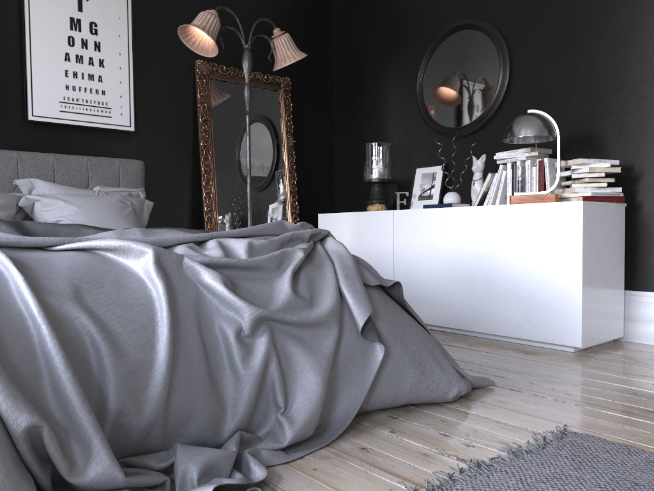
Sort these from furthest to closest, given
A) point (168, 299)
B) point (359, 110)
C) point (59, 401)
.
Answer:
point (359, 110), point (168, 299), point (59, 401)

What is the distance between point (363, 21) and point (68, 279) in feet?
14.9

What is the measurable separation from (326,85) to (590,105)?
2.74m

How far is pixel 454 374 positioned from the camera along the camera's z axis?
2.38m

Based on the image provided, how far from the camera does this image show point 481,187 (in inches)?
162

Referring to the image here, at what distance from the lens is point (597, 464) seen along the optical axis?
1.73 metres

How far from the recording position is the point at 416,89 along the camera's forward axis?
493cm

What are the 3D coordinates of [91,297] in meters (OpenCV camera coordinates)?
(-0.71, 0.12, 1.71)

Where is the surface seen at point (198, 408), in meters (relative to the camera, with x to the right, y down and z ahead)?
(-0.40, 0.47, 1.76)

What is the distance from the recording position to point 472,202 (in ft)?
13.6

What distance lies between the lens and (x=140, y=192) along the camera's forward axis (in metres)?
4.35

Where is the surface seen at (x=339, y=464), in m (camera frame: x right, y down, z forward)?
(0.04, 0.65, 1.76)

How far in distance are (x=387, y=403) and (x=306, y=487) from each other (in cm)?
69

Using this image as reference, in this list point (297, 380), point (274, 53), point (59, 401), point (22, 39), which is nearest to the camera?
point (59, 401)

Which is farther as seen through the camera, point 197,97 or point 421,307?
point 197,97

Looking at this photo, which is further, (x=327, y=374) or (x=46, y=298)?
(x=327, y=374)

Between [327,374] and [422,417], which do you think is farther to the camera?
[422,417]

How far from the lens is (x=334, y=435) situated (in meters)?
1.97

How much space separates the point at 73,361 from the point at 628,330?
11.0ft

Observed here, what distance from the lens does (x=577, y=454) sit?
181 cm

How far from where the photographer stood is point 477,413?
2241 mm

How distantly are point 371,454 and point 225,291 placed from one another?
28.3 inches

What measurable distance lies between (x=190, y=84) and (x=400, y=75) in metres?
1.86
